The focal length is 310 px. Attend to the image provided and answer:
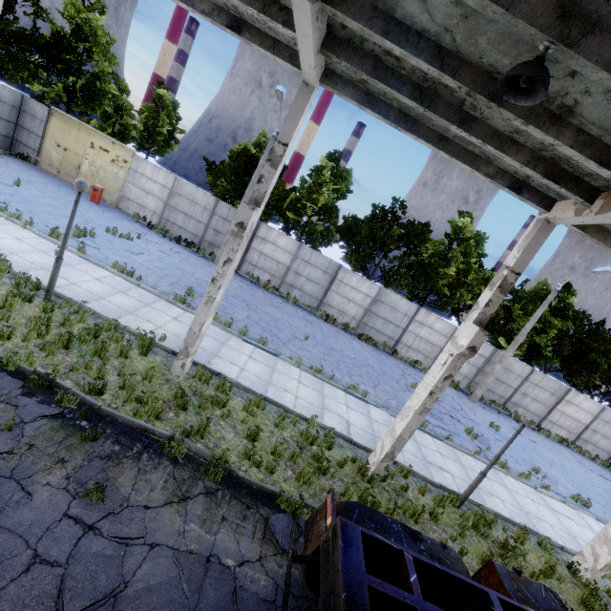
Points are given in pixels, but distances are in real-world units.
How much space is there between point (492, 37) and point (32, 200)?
18.5 meters

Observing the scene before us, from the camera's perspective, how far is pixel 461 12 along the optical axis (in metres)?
3.79

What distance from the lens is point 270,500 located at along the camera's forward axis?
6.13 m

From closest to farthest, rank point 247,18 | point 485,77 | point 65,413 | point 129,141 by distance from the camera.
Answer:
point 485,77 → point 65,413 → point 247,18 → point 129,141

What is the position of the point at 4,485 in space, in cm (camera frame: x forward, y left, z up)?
(428, 422, -252)

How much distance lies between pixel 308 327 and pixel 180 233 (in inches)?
432

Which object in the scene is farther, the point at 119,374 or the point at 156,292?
the point at 156,292

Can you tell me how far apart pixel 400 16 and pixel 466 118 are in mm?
2050

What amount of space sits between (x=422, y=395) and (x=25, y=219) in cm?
1595

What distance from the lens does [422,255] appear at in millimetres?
24031

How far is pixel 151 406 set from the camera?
661 centimetres

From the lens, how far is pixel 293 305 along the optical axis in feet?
66.5

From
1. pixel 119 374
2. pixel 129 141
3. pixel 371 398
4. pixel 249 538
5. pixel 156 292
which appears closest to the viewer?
pixel 249 538

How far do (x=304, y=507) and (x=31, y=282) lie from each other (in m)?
9.09

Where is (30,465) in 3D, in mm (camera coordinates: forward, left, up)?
(4652, 4194, -2435)

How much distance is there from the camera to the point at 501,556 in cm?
787

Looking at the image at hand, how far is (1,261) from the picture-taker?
8.24 metres

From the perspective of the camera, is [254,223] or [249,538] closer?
[249,538]

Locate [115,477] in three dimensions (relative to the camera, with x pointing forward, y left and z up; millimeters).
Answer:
(5094, 3160, -2873)

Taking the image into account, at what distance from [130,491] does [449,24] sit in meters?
8.31

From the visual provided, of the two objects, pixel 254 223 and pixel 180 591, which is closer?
pixel 180 591

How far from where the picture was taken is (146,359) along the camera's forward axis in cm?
816

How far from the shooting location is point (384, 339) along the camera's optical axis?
70.3ft
